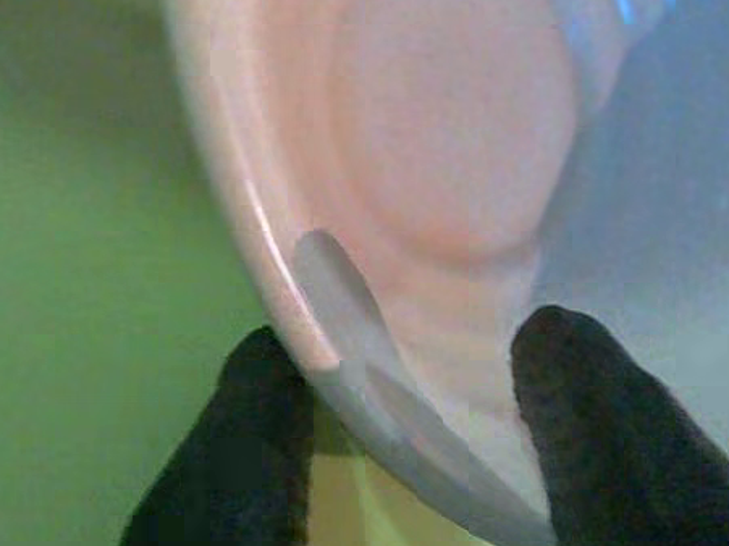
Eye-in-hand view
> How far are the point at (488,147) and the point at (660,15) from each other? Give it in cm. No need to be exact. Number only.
5
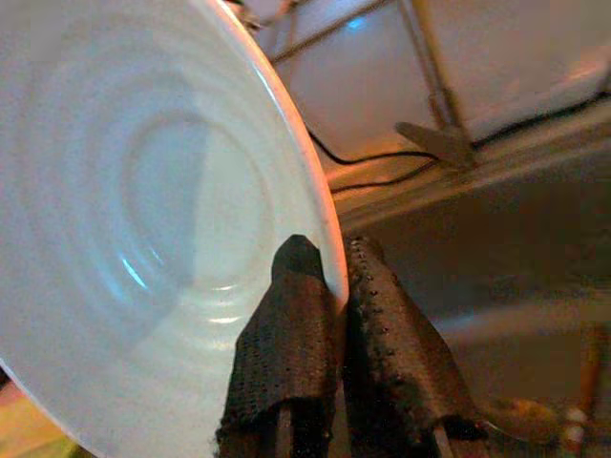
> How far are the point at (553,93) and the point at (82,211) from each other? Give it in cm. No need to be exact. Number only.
45
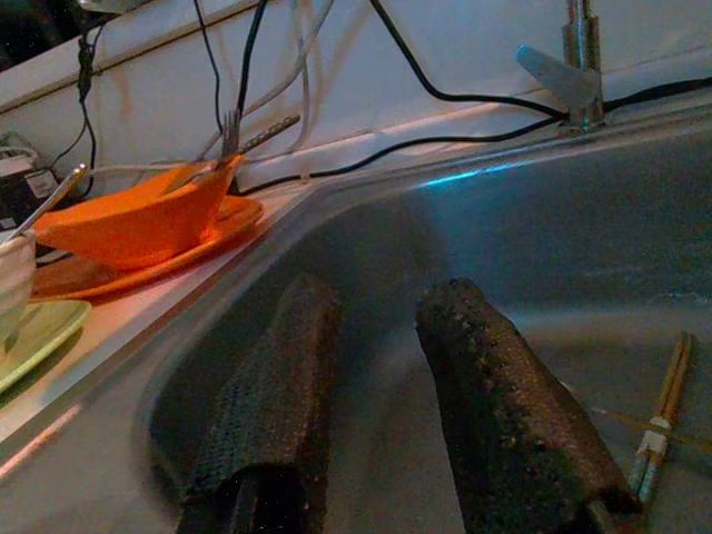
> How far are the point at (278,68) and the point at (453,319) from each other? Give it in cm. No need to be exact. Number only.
46
